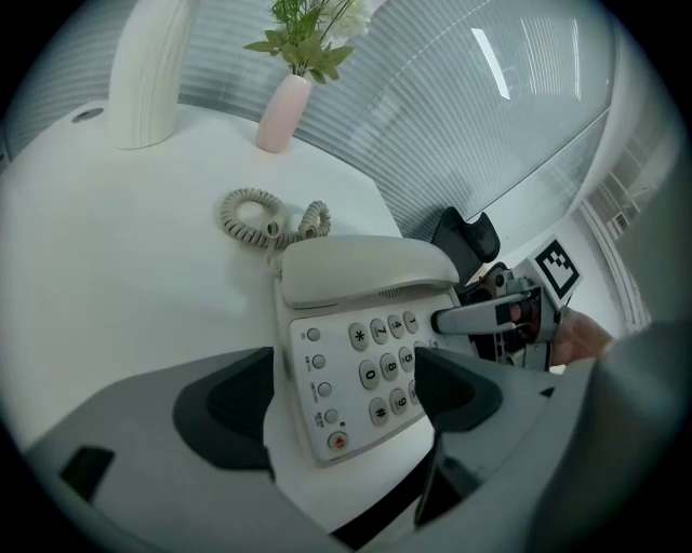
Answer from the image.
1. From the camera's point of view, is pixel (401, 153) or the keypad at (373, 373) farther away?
pixel (401, 153)
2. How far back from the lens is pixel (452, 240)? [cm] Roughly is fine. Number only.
74
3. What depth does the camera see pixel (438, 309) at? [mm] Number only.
163
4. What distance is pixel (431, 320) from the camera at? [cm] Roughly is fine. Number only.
15
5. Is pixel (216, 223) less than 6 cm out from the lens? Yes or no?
No
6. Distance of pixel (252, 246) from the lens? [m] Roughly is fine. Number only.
0.14
